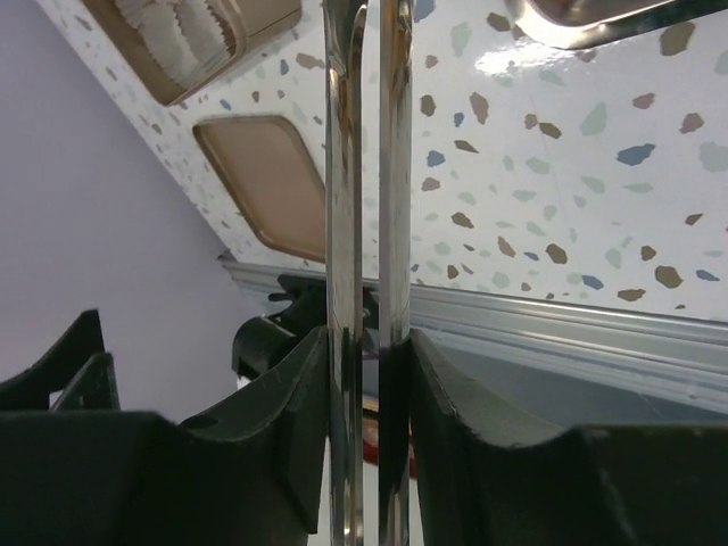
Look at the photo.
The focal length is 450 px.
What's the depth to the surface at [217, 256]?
811mm
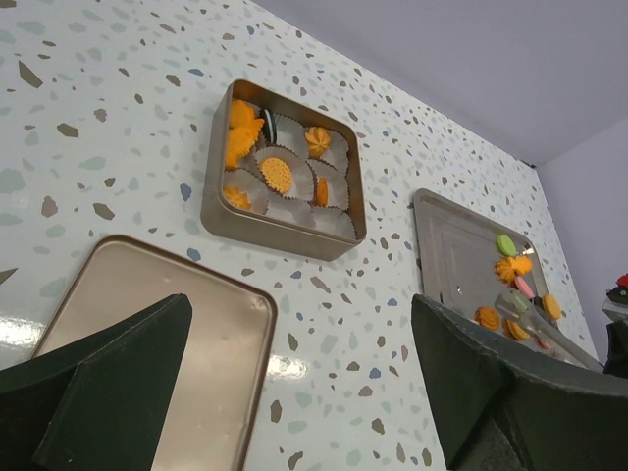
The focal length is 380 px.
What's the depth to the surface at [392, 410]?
442mm
